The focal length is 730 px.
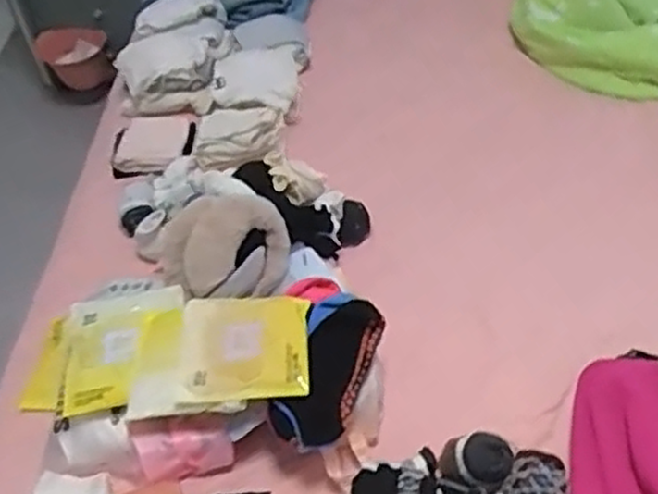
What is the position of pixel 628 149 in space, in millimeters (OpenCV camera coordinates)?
(496, -161, 1185)

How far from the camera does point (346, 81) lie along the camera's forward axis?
4.288ft

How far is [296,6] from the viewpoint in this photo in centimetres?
146.8

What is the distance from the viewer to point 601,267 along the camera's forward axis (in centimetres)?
102.6

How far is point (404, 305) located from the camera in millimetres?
998

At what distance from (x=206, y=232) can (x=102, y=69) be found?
1.390 meters

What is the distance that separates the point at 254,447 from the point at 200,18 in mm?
846

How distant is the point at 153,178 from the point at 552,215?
0.617 m

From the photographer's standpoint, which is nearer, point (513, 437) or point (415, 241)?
point (513, 437)

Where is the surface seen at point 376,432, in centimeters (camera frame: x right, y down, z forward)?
(5.6, 21.7, 87.9)

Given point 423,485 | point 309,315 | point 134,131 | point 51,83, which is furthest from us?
point 51,83

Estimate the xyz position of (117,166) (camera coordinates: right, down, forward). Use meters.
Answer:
(-0.344, -0.133, 1.208)

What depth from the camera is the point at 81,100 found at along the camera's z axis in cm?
217.2

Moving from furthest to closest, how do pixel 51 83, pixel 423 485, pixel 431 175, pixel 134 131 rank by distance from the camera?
pixel 51 83, pixel 134 131, pixel 431 175, pixel 423 485

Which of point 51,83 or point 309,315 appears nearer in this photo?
point 309,315

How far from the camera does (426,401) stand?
92.7 cm

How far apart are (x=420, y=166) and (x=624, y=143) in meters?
0.354

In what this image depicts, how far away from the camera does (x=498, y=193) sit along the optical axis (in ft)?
3.594

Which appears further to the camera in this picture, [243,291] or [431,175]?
[431,175]

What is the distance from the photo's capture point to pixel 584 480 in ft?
2.745

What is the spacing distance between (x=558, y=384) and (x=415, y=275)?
0.240m

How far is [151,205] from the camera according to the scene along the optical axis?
1098 millimetres

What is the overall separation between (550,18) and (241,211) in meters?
0.711
